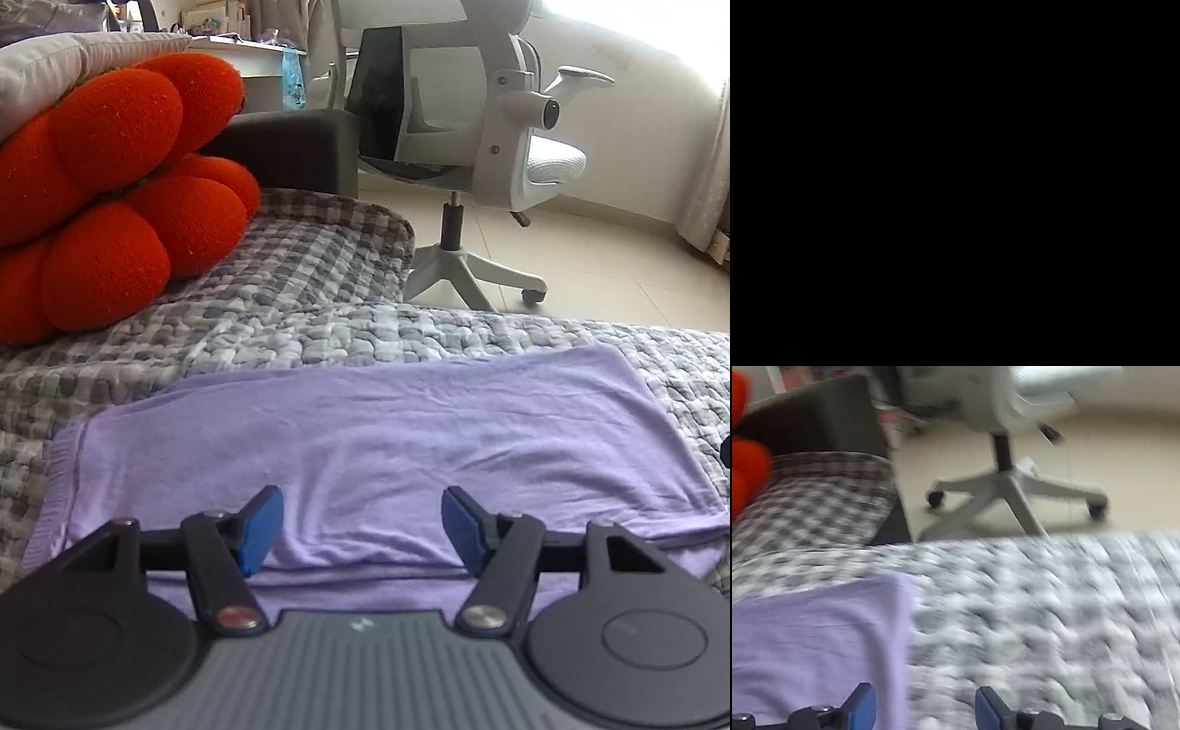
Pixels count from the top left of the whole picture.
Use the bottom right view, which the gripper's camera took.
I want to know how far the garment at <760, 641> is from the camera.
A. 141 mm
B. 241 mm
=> B
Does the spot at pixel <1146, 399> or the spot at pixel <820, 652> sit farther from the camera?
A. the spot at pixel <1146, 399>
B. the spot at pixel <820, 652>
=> A
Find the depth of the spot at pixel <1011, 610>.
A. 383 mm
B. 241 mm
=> B
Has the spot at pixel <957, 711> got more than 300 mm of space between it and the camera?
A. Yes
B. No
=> B
